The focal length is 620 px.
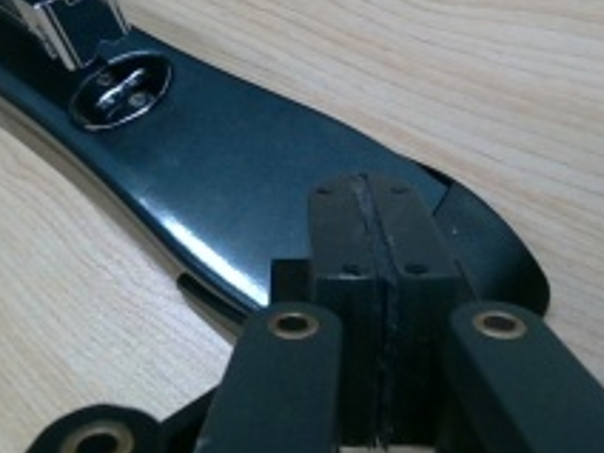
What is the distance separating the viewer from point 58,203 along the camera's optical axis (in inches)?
6.21

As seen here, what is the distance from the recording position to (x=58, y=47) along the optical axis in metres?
0.138

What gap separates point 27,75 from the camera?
162 mm

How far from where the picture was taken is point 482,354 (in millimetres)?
64

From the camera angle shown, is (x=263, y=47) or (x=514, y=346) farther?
(x=263, y=47)

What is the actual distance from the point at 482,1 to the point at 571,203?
0.074 meters

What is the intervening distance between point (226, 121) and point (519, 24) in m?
0.087

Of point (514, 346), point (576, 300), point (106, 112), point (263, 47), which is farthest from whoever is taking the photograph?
point (263, 47)

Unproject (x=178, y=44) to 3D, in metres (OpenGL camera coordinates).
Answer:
(-0.038, 0.056, -0.187)

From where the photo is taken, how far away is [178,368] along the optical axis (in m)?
0.127

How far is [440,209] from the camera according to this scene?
118 mm

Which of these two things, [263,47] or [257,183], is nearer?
[257,183]

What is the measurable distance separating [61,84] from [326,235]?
0.348 ft

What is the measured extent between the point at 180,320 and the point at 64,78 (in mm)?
73

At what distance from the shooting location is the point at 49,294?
142mm

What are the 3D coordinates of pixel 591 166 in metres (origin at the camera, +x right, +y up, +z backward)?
(0.065, 0.013, -0.137)

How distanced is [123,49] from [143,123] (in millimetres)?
25

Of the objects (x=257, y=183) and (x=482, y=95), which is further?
(x=482, y=95)

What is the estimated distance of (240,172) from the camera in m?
0.135

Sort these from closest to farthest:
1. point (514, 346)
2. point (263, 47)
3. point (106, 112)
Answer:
point (514, 346) → point (106, 112) → point (263, 47)

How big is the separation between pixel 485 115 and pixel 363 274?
0.298 ft

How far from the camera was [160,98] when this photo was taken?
151 millimetres

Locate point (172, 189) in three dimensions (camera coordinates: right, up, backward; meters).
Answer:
(-0.028, 0.008, -0.136)
